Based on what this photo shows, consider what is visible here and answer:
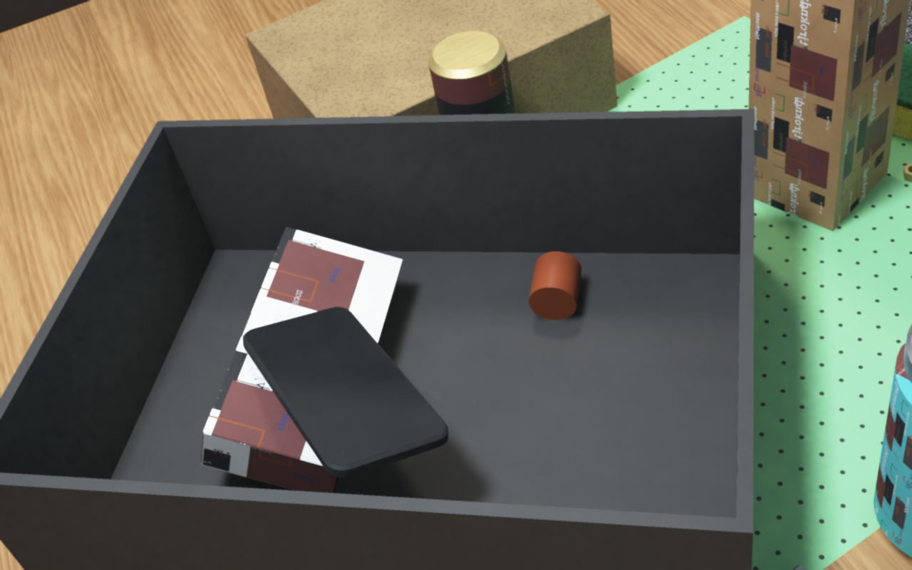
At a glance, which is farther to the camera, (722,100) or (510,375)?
(722,100)

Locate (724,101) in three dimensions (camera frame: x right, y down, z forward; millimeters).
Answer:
(211, -144, 904)

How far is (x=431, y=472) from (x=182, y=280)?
0.250 metres

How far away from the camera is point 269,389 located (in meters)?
0.691

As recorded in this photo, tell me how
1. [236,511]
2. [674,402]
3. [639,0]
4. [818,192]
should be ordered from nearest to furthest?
[236,511] → [674,402] → [818,192] → [639,0]

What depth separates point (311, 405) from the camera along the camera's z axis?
0.643 meters

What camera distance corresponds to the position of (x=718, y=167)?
73.1 cm

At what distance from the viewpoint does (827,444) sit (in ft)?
2.189

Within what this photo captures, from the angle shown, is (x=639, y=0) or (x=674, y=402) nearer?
(x=674, y=402)

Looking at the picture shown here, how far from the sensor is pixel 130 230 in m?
0.750

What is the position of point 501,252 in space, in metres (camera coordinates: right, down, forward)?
(0.033, -0.023, 0.820)

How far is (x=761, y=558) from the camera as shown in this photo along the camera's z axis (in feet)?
2.044

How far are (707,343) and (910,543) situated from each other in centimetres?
18.2

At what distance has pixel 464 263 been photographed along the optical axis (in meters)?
0.818

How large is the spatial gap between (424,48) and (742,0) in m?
0.309

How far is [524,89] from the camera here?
0.862 metres

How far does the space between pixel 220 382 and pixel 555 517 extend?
0.327 metres
